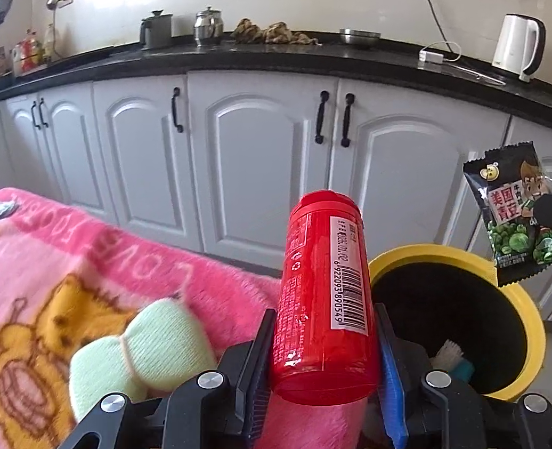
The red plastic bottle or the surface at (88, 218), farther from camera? The surface at (88, 218)
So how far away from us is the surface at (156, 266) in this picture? Around 357 mm
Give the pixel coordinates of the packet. (512, 206)
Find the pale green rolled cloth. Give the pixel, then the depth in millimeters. (144, 355), 211 mm
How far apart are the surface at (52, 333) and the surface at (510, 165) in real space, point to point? Around 406 mm
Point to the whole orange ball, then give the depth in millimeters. I can't spot any whole orange ball.
